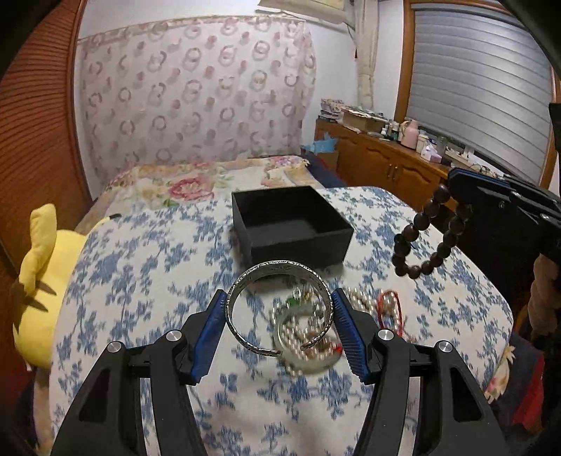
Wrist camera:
Measure how much further back the blue-flowered bed cover located at (140,280) is relative to pixel (112,329). Report lengths in centimeters. Roughly is fine. -> 6 centimetres
depth from camera for pixel (272,118)
Report lengths in centimeters. Roughly is fine. -> 192 centimetres
Report the depth value at the silver cuff located at (280,301). Report lengths in centimeters. Roughly is fine. -> 23 centimetres
